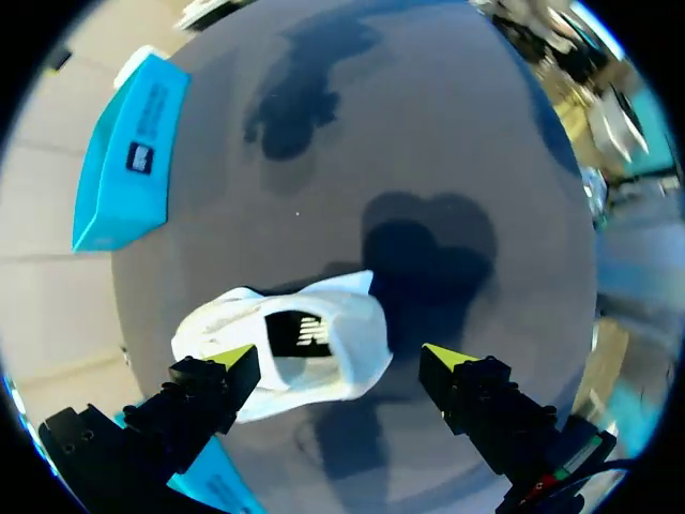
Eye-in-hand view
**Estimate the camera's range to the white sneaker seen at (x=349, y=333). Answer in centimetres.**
The depth is 12.9 cm.

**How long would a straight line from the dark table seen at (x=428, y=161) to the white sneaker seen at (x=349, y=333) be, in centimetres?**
19.1 cm or so.

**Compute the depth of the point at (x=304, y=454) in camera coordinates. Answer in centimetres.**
25.0 cm or so.

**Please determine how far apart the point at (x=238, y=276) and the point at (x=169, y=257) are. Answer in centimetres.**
~15.8 cm

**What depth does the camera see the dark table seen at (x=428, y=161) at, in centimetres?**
It's about 21.0 cm away.

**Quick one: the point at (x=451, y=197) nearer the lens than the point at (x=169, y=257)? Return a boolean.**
True

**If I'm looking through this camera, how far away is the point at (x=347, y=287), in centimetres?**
That's 21.5 cm.

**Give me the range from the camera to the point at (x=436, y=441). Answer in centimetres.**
Roughly 20.9 cm.

